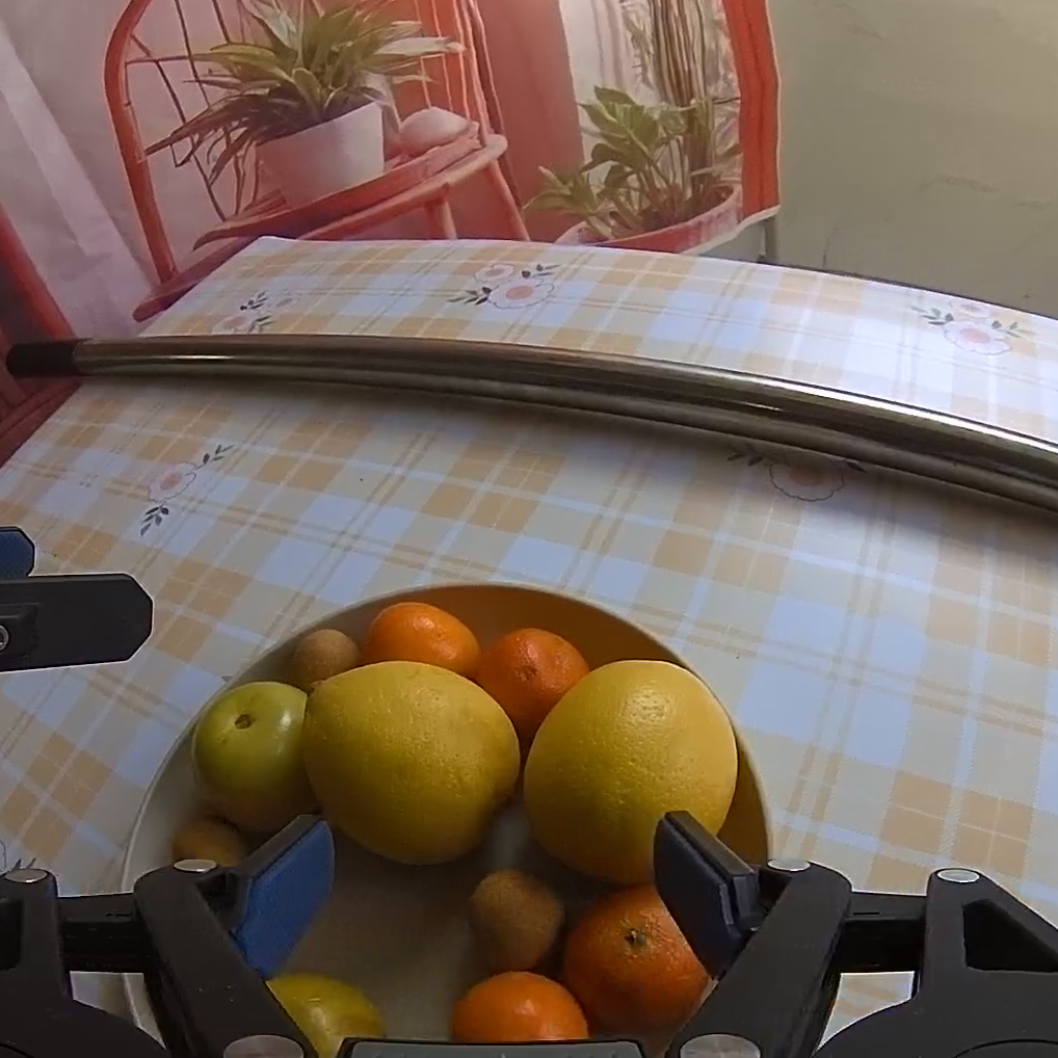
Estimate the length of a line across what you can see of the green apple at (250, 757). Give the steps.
Real size ≈ 4.7 cm
Edges: (247, 682), (253, 832)
Size in the image = √((253 - 247)² + (832 - 682)²) = 150 px
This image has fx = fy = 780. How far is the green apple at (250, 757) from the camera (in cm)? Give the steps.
Distance = focal length · real size / size in the image = 780 · 4.7 / 150 = 24.4 cm
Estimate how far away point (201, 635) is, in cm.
32.0
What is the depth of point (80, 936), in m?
0.078
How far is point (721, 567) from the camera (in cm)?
28.1
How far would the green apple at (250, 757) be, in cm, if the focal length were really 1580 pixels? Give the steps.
Distance = focal length · real size / size in the image = 1580 · 4.7 / 150 = 49.5 cm
